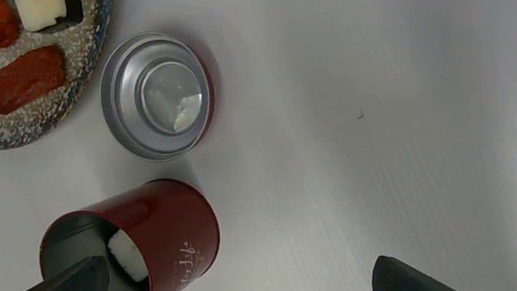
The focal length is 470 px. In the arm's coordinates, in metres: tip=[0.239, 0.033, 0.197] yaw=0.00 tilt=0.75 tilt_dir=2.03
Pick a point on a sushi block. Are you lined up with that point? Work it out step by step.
Sushi block: pixel (48, 1)
Going straight down, the gripper lands at: (346, 177)
Offset right in the picture ≈ -0.209 m
Offset up in the picture ≈ 0.122 m
Picture right, in the arm's axes = (cos(yaw), sin(yaw)) = (cos(0.00), sin(0.00)) = (1.000, 0.000)
Picture up, in the arm's axes = (-sin(yaw), cos(yaw)) = (0.000, 1.000)
Move = offset right × picture right + offset up × picture up = -0.209 × (1.000, 0.000) + 0.122 × (0.000, 1.000) = (-0.209, 0.122) m
Target = tip + move = (0.239, 0.033) + (-0.209, 0.122) = (0.030, 0.155) m
Distance to move = √((-0.209)² + 0.122²) = 0.242 m
Lined up (within 0.02 m)? 0.242 ≥ 0.02, so no
